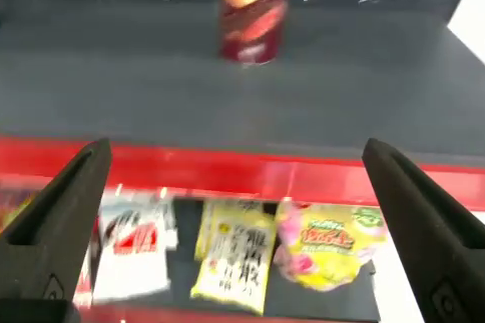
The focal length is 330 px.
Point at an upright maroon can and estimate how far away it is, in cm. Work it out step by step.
Location: (254, 26)
Edges: (220, 22), (283, 22)
Size in the image = 283 - 220 = 63 px
Real size ~ 6.3 cm
Distance = focal length * real size / size in the image = 330 * 6.3 / 63 = 33.0 cm
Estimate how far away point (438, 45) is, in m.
0.40
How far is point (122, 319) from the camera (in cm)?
61.5
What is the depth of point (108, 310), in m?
0.61
